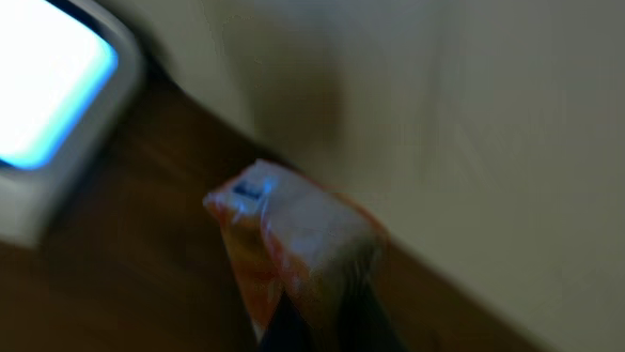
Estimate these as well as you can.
So how far is the spot at (192, 137) from the spot at (568, 120)? Measure in cm. -> 25.1cm.
In three-dimensional space, how far apart are the spot at (624, 119) and the spot at (313, 257)? Measure in cm. -> 18.8cm.
What depth would a depth sensor at the camera report for the spot at (347, 280)? Measure in cm. -> 7.9cm.
For this photo, is the spot at (568, 120) or the spot at (192, 137) closer to the camera? -> The spot at (568, 120).
Along the viewing direction, how far away is the spot at (356, 88)? Measure in cm. -> 21.6cm.
